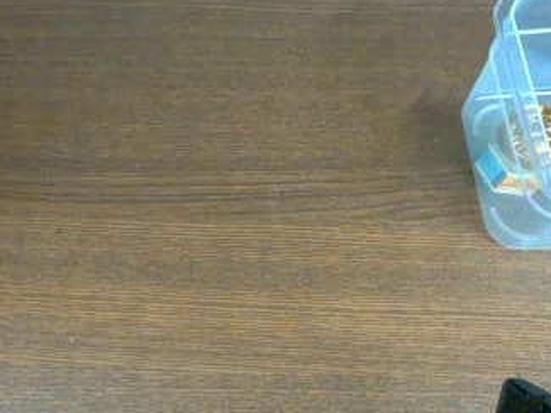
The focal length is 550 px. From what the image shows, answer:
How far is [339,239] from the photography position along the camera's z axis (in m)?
0.358

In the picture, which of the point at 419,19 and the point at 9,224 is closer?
the point at 9,224

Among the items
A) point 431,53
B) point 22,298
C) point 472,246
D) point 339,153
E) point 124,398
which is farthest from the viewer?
point 431,53

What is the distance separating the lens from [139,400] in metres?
0.316

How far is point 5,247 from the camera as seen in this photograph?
34.9 centimetres

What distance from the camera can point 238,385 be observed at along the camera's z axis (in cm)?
32.1

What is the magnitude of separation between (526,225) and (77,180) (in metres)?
0.288

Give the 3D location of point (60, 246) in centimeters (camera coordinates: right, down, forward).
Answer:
(-14.1, 2.6, 35.0)

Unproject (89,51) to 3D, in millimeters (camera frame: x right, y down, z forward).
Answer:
(-142, -118, 410)

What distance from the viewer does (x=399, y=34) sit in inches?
16.57

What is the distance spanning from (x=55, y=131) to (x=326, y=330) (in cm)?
23.3

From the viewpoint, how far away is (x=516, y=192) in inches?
13.48

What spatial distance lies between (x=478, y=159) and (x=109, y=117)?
0.253 meters

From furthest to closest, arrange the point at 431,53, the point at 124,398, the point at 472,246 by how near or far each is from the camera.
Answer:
the point at 431,53
the point at 472,246
the point at 124,398

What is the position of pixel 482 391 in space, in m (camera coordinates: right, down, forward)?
(0.119, 0.107, 0.324)

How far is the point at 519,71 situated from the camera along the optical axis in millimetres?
299

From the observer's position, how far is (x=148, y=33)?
417 mm

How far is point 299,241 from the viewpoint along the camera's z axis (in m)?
0.356

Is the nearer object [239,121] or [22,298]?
[22,298]

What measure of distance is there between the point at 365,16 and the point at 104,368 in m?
0.314

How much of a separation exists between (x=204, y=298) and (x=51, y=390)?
0.348 ft

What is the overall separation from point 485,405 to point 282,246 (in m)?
0.150

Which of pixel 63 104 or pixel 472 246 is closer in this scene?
pixel 472 246
